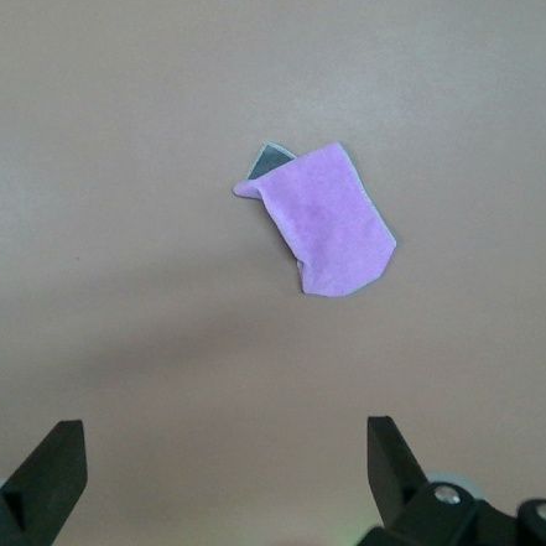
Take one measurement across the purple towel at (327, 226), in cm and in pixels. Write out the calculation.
Actual size ≈ 21.6 cm
Endpoints: (271, 145), (367, 283)
Apparent size = √((367 - 271)² + (283 - 145)²) = 168 px
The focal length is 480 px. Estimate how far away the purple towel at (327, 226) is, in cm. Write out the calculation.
Depth = focal length · actual size / apparent size = 480 · 21.6 / 168 = 61.7 cm
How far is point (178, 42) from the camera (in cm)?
59.0
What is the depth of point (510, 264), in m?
0.614
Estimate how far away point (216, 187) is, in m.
0.615
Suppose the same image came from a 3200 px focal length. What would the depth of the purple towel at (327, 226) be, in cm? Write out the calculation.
Depth = focal length · actual size / apparent size = 3200 · 21.6 / 168 = 411.4 cm
